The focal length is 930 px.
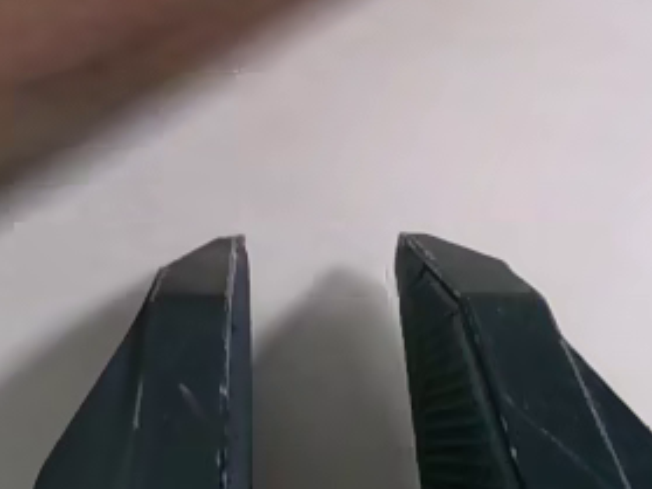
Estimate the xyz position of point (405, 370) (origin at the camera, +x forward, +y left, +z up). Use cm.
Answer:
(10.4, -0.9, -1.4)

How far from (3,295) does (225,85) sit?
0.150 ft

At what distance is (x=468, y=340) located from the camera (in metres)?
0.076

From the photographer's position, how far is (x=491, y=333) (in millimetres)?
76

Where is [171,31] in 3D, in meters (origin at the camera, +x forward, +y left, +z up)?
(0.119, 0.020, 0.028)

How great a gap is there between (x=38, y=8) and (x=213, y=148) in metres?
0.030

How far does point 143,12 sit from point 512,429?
0.071 m

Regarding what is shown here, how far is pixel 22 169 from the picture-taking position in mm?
111

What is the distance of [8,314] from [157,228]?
0.021m

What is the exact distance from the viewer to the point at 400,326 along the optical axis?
0.099 meters

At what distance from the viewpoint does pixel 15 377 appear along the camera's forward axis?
97 millimetres

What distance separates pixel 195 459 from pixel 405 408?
0.132ft

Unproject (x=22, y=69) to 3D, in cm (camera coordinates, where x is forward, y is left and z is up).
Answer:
(10.3, 3.5, 2.0)

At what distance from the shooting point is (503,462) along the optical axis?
0.067 metres

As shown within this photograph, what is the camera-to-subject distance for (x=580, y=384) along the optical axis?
74 millimetres

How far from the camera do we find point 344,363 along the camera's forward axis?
10.4 cm

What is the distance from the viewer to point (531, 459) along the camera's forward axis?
67 millimetres
